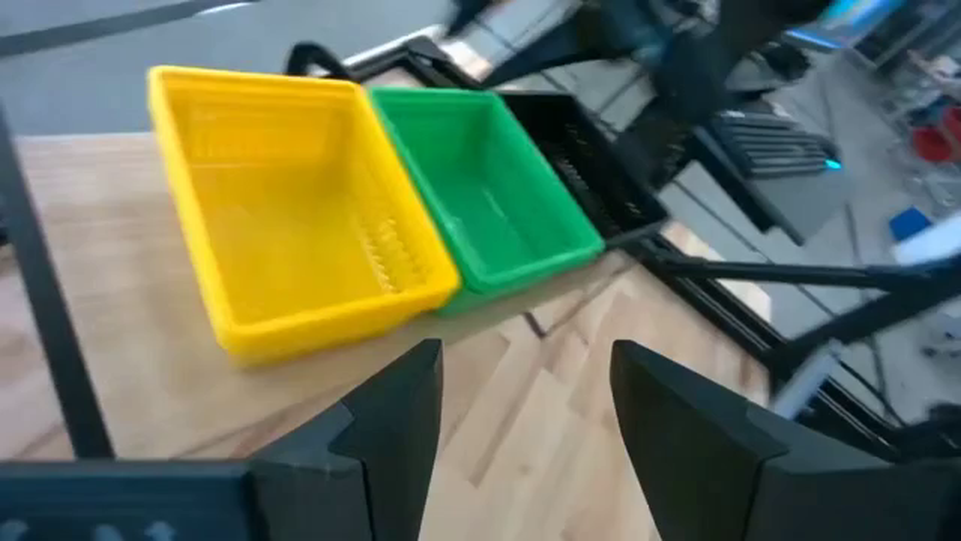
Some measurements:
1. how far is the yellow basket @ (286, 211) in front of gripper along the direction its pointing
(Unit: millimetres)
209mm.
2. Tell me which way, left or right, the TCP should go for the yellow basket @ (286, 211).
Left.
